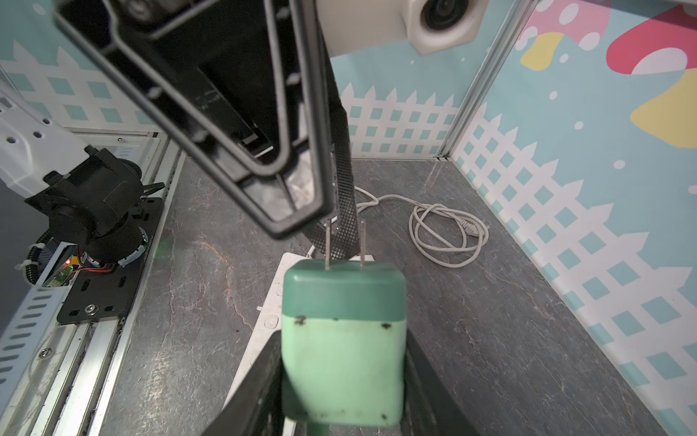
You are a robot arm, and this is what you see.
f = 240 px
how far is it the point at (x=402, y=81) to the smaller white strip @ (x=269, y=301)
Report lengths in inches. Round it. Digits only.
22

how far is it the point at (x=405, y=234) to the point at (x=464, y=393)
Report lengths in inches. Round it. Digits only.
10

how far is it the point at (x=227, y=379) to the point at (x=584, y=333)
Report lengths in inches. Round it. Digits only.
23

